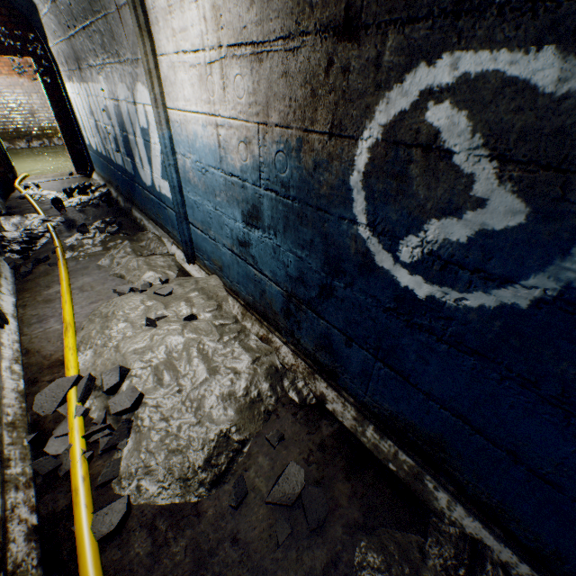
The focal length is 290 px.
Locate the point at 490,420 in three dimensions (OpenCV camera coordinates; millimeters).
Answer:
(789, 516, 1119)

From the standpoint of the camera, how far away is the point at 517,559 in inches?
48.3

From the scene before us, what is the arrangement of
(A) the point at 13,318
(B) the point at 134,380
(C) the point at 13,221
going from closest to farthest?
1. (B) the point at 134,380
2. (A) the point at 13,318
3. (C) the point at 13,221

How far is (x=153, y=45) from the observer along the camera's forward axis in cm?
213

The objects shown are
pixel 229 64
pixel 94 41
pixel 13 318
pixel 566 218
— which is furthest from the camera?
pixel 94 41

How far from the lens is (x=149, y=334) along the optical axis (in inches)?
89.0

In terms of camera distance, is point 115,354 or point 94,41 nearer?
point 115,354

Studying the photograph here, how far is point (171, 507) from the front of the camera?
57.7 inches

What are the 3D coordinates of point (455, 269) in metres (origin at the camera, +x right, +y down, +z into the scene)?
(0.59, -0.07, 1.01)

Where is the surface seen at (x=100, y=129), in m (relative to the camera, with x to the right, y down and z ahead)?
(-2.94, -2.49, 4.52)

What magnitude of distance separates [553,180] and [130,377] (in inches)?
93.1

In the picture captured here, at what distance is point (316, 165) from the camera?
1341 millimetres

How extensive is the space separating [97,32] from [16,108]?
9.06 m

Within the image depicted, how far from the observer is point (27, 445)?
1.66 m

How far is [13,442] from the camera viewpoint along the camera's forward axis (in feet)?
5.31

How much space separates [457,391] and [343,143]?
1.13 metres

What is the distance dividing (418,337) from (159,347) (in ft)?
5.86

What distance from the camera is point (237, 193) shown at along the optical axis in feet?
6.52

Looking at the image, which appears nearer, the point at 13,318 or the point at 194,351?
the point at 194,351

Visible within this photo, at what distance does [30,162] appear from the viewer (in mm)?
8859

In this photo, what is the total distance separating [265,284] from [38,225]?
4.03 metres

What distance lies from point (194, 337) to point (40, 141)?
450 inches
